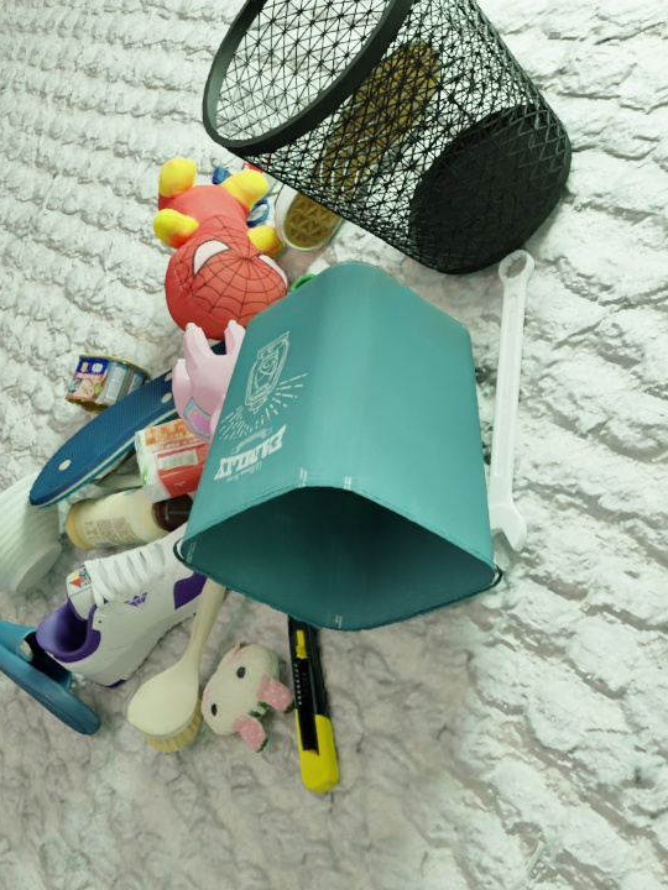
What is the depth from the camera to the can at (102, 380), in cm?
131.5
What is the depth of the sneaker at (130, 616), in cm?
108.8
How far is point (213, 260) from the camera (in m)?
1.120
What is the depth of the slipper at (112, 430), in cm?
120.5
